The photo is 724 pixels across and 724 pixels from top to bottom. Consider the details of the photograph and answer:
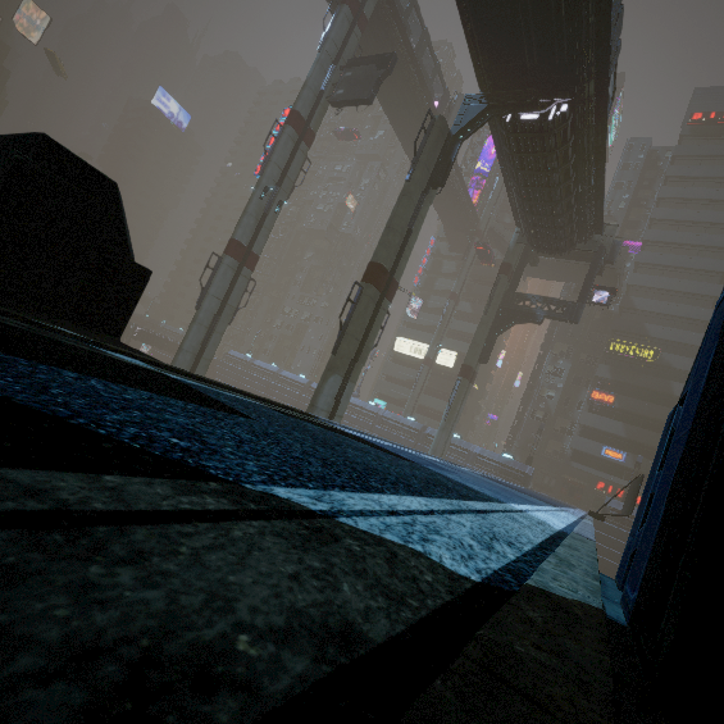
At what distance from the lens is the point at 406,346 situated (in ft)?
205

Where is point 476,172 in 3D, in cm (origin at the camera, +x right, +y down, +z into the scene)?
(1858, -3077, 6690)

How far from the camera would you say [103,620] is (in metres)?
0.53

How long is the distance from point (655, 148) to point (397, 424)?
51.5m

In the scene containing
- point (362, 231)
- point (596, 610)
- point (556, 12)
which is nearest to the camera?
point (596, 610)

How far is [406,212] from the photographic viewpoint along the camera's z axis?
19608mm

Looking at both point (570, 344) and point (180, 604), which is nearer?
point (180, 604)

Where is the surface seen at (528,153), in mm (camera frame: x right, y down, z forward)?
(8527, -10661, 20976)

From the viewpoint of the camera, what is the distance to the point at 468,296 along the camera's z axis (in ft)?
203

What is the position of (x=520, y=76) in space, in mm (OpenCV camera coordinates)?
(7165, -12847, 18579)

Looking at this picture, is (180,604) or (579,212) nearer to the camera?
(180,604)

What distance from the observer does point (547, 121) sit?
18.8 m

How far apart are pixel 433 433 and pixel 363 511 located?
44944mm

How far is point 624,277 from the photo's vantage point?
52.1 metres

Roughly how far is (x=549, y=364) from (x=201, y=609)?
5648 centimetres

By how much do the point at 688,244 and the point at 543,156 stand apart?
39.0 metres

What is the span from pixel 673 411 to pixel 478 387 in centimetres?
6668

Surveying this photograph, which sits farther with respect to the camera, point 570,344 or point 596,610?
point 570,344

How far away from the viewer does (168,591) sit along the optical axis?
25.1 inches

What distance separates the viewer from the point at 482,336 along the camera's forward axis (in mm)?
32171

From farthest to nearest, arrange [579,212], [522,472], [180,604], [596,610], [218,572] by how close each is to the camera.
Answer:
[522,472] > [579,212] > [596,610] > [218,572] > [180,604]

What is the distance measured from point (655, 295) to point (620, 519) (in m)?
27.6

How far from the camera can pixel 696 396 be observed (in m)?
1.76
